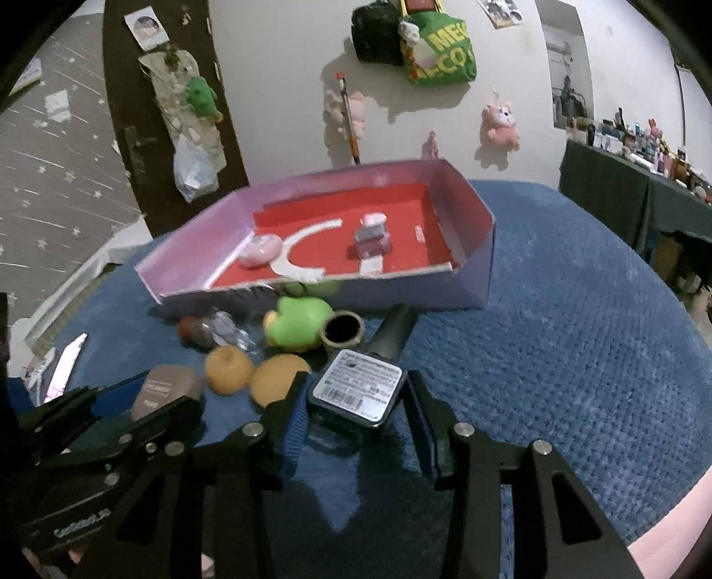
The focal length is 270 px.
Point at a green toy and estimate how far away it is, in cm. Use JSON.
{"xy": [293, 328], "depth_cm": 16.3}
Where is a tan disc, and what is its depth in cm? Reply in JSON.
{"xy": [270, 382], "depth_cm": 14.7}
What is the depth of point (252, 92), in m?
1.050
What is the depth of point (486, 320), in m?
0.177
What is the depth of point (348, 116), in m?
1.034
